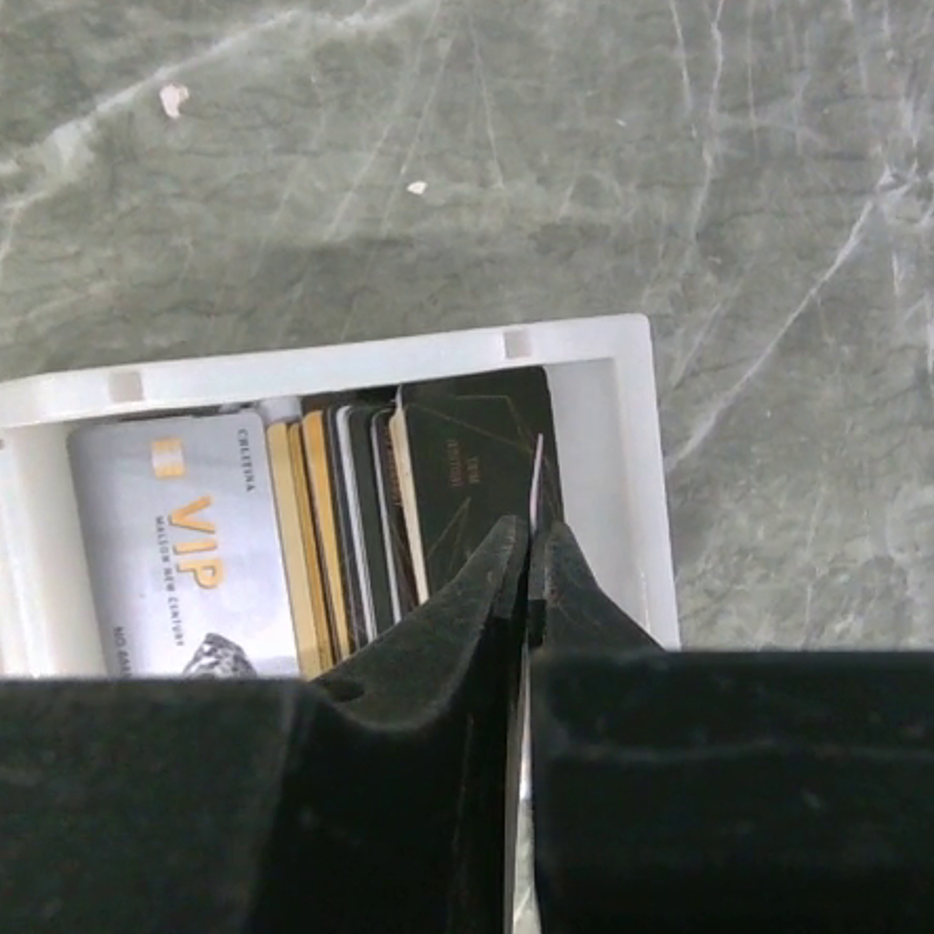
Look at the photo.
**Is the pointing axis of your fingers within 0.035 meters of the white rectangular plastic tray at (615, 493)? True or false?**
false

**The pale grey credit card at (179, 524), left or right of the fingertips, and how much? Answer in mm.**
left 109

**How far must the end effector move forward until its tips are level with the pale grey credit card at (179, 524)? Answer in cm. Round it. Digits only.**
5

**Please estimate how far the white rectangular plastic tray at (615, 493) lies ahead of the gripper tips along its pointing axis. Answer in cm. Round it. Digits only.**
5

